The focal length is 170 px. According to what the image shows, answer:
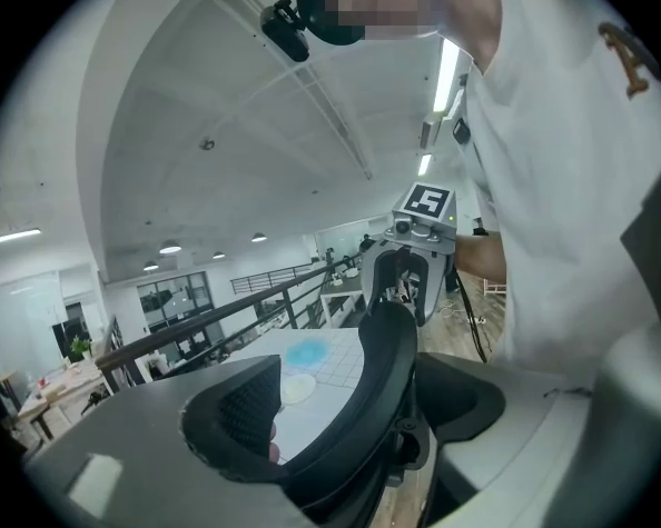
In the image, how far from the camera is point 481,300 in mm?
2225

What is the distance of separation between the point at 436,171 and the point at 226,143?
5.845m

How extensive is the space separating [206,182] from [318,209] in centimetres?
360.8

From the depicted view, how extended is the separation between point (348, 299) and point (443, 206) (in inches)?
147.21

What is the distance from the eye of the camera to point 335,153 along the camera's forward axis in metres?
3.708

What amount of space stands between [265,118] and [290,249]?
4.669 m

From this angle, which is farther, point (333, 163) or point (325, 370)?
point (333, 163)

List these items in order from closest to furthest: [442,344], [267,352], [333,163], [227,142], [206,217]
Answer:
[267,352] → [442,344] → [227,142] → [333,163] → [206,217]

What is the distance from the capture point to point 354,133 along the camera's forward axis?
2905 millimetres

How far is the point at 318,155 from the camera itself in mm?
3668

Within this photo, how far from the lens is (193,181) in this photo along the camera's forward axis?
3100 mm

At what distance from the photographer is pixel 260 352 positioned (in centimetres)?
96.5

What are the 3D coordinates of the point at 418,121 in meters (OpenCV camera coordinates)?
(1.761, -2.950, 2.593)

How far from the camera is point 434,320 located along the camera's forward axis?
2170mm

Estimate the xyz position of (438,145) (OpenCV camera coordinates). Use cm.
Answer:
(252.2, -286.0, 306.6)

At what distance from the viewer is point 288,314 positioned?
6.148 ft

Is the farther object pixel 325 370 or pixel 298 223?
pixel 298 223
